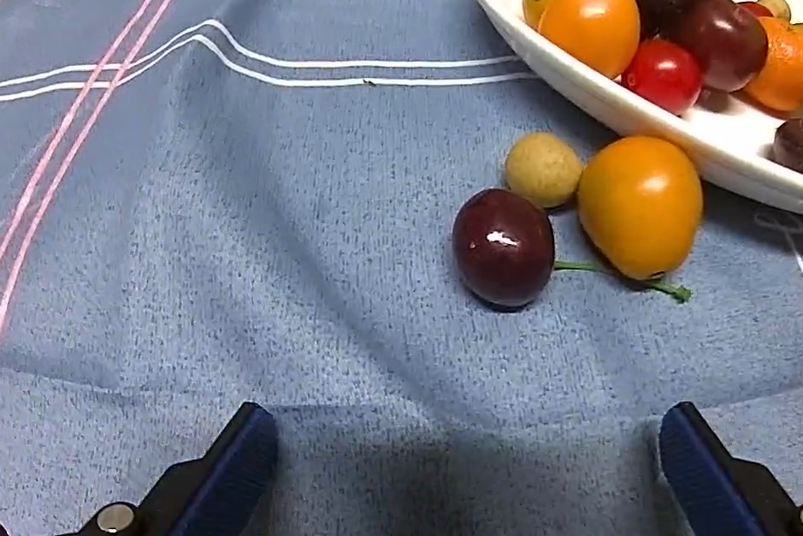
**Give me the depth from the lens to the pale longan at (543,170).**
15.0 centimeters

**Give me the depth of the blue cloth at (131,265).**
12.7 centimeters

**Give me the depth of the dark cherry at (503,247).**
12.8 centimeters

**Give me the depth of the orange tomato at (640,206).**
13.2 centimeters

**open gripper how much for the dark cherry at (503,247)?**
2.8 centimeters

